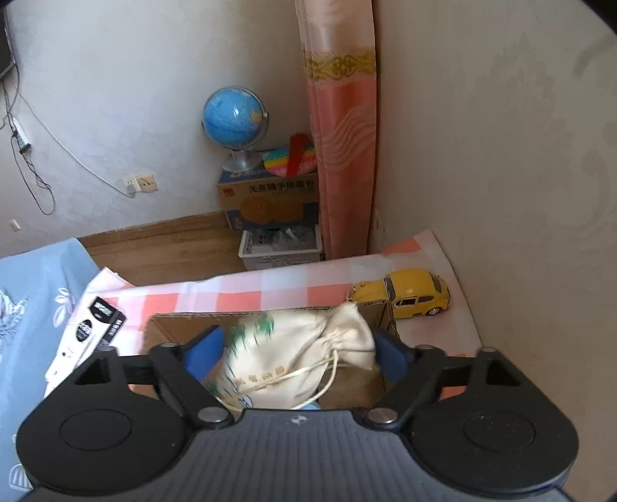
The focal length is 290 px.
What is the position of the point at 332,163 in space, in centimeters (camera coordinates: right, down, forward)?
(7.8, -24.1, 64.6)

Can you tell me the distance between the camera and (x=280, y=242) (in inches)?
40.38

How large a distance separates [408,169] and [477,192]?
0.223 meters

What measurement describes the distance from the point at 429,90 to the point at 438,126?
5.9 cm

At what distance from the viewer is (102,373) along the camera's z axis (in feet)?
0.224

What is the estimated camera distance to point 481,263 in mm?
273

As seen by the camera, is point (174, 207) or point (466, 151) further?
point (174, 207)

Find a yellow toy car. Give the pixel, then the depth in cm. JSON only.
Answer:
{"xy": [405, 294], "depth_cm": 28.3}

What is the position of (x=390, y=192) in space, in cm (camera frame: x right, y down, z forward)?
(20.2, -16.3, 60.7)

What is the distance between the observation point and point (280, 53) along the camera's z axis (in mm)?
765

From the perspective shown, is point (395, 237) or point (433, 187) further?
point (395, 237)

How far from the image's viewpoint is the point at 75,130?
2.761 feet

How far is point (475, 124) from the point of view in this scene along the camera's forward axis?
0.237m

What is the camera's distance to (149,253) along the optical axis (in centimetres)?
123.7

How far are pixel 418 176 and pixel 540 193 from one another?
0.281m

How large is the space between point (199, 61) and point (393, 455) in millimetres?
1081

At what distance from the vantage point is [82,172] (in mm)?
998

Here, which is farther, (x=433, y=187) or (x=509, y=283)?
(x=433, y=187)
